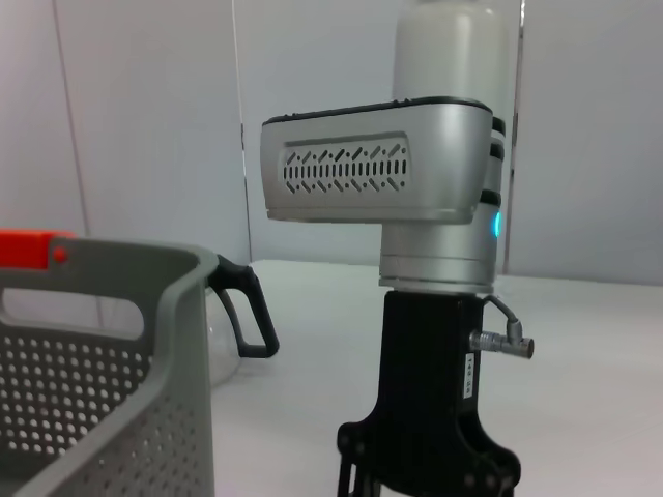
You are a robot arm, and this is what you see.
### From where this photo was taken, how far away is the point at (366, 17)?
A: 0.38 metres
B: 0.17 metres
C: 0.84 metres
C

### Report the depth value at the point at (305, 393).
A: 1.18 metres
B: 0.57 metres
B

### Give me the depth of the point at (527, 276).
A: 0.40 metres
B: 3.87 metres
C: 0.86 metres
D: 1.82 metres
C

